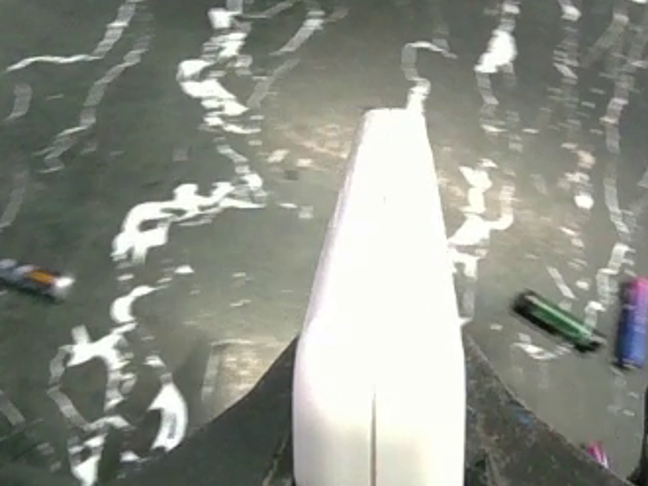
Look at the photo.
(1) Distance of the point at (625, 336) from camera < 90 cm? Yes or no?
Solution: Yes.
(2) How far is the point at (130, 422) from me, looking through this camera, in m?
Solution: Maybe 0.328 m.
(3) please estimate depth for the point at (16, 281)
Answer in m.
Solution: Looks like 0.329 m.
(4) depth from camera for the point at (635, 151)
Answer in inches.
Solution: Somewhere near 16.6 in.
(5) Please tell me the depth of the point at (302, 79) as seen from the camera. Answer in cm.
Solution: I'd estimate 38.4 cm.
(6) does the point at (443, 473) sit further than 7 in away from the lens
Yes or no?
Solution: No.
